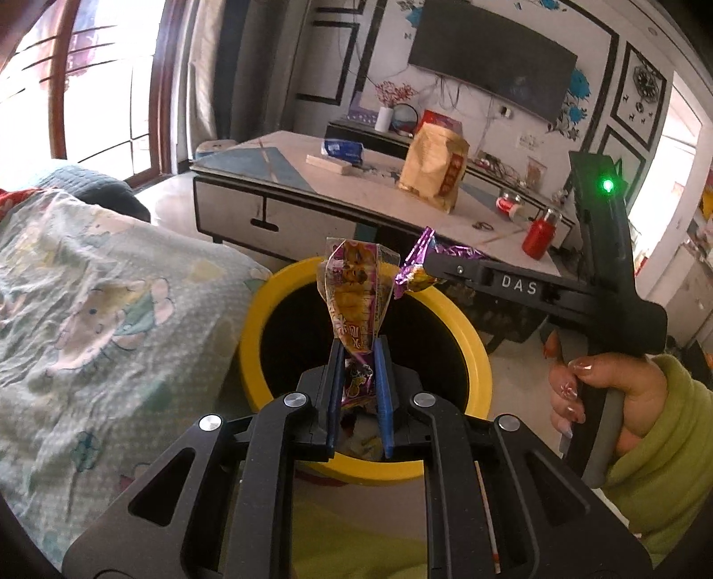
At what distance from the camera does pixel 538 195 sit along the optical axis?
5.719 feet

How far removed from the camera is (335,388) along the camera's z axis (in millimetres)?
88

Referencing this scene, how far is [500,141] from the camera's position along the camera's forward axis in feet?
5.751

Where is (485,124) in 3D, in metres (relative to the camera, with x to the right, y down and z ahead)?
(1.010, -1.249, 1.722)

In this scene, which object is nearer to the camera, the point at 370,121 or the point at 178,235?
the point at 178,235

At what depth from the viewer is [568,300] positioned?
10.2cm

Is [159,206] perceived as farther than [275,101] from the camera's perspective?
No

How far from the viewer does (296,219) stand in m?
0.784

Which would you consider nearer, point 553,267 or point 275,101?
point 553,267

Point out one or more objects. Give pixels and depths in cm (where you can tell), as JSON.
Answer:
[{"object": "blue pack", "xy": [343, 148], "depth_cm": 95.2}, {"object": "yellow-rimmed bin", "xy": [263, 311], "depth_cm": 25.8}, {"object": "low table", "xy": [311, 187], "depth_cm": 74.2}, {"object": "pale patterned blanket", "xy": [89, 311]}, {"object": "red bottle", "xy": [539, 235], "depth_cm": 72.5}, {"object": "yellow paper bag", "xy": [434, 171], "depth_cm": 75.6}]

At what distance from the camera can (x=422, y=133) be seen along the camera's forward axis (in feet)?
2.450

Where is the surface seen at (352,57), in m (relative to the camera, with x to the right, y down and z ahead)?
(-0.034, -1.867, 1.691)

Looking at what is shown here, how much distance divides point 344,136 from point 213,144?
3.033ft

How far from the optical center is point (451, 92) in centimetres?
166.3

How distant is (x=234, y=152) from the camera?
88.2cm

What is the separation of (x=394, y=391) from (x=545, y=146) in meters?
2.414

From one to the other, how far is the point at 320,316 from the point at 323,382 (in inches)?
10.89

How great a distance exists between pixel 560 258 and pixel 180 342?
262.6 centimetres
